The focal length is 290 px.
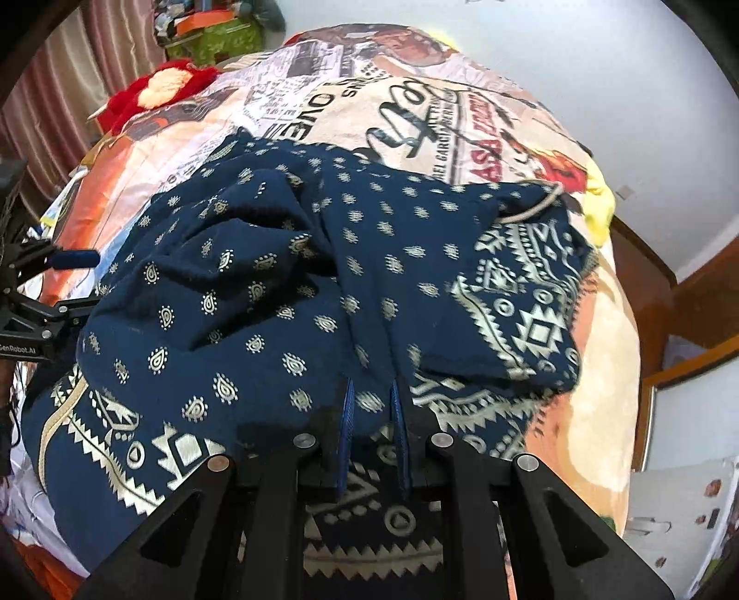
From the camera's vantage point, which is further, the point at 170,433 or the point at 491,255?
the point at 491,255

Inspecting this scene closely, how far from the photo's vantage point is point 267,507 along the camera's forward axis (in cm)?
5.0

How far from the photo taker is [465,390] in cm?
15.0

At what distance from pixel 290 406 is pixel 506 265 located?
0.178m

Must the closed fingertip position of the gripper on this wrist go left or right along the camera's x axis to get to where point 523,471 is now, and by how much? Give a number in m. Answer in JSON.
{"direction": "right", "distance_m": 0.040}

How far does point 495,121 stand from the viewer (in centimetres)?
31.9

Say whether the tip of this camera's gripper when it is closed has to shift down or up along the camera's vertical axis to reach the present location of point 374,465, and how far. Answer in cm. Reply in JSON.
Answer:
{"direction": "down", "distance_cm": 2.4}

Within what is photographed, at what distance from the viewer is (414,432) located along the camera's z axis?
0.082 meters

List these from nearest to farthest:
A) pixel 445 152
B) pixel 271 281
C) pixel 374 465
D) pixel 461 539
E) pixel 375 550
pixel 461 539
pixel 375 550
pixel 374 465
pixel 271 281
pixel 445 152

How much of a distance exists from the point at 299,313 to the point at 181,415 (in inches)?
2.99

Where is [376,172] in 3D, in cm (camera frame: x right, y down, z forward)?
(0.3, -11.5, 21.6)

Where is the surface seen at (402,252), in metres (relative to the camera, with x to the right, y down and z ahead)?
(0.018, -0.036, 0.171)

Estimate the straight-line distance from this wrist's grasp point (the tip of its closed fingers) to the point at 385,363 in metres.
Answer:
0.014

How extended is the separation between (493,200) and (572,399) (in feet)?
0.557

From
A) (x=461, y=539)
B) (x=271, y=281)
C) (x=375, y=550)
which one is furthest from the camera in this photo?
(x=271, y=281)

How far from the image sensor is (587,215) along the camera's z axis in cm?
31.8

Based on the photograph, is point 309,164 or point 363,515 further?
point 309,164

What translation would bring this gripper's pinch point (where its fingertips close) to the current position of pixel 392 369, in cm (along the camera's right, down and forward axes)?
(0.9, -0.8, 0.7)

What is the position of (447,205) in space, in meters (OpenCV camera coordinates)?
(0.057, -0.081, 0.200)

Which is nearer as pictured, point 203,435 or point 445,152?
point 203,435

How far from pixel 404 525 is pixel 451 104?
0.424 m

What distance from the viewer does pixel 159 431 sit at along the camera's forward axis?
0.303ft

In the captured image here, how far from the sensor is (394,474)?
3.89 inches

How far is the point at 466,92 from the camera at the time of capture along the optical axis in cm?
34.6

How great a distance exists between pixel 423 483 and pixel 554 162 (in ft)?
1.532

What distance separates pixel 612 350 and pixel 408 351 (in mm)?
205

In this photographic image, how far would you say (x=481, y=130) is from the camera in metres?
0.279
